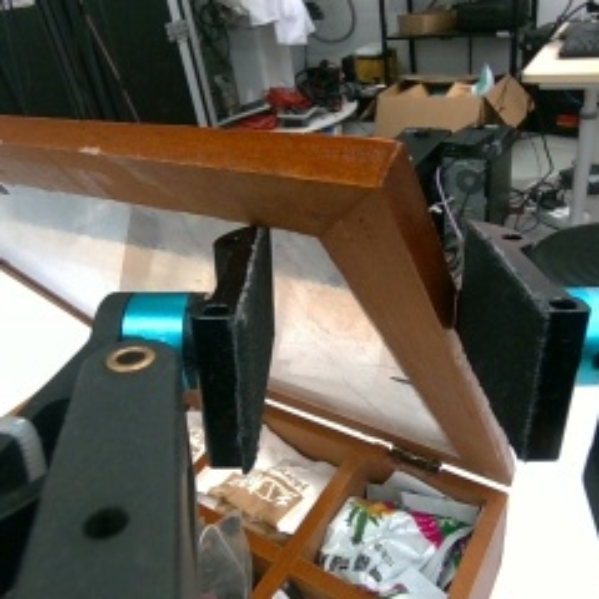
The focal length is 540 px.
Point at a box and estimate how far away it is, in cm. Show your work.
Location: (435, 103)
Opposite edges: (375, 109), (527, 96)
Apparent size = √((527 − 375)² + (109 − 96)²) = 153 px
Real size ≈ 66.9 cm
Distance = focal length × real size / apparent size = 540 × 66.9 / 153 = 236.1 cm
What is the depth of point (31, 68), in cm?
158.0
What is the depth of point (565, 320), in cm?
8.0
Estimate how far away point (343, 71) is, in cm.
316.8
